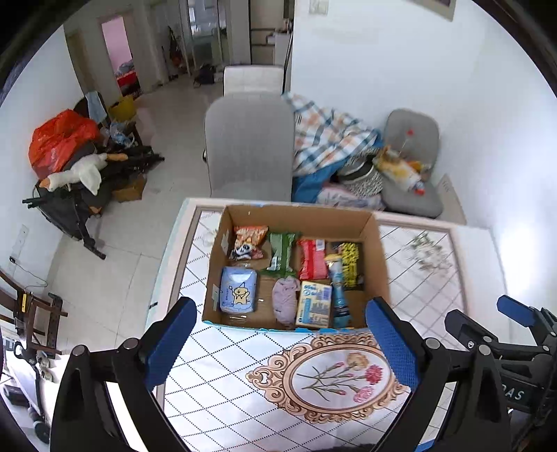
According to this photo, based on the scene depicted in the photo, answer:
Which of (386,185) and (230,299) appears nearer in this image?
(230,299)

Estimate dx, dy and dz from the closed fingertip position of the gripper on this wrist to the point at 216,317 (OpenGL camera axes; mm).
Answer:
(-134, -133, -279)

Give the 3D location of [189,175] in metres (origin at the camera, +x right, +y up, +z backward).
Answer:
(-0.810, 0.552, -1.714)

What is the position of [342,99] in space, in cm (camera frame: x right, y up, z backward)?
(35.7, 79.5, -100.8)

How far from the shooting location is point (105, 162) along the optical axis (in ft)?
3.95

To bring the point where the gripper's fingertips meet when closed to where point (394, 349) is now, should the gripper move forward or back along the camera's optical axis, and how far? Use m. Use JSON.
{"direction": "back", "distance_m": 0.052}

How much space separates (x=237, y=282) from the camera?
0.45m

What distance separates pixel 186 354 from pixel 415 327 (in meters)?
0.56

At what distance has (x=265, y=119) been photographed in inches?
30.64

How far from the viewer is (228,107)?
74.2cm

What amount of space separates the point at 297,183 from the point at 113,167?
61.56 inches

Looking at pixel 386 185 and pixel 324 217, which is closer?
pixel 324 217

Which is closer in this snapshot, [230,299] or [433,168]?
[230,299]

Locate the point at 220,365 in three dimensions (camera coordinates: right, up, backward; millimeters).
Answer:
(-132, -284, -396)

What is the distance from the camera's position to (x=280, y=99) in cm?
71.7

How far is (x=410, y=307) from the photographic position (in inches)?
18.17

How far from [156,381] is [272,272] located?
1.345ft

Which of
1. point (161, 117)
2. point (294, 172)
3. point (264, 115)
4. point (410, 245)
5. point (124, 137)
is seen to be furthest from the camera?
point (161, 117)

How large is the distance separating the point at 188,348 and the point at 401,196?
1.20 m

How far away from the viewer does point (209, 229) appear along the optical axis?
56.7 centimetres

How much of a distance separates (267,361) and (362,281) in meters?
0.29

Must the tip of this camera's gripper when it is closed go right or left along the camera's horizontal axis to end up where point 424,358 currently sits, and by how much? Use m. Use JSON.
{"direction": "right", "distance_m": 0.058}

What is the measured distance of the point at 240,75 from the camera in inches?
42.28

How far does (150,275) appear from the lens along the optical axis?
4.117 ft

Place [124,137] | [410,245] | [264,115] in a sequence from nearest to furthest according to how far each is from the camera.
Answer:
1. [410,245]
2. [264,115]
3. [124,137]

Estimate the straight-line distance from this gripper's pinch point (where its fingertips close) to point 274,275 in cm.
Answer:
35.1

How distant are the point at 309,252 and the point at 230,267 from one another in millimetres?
183
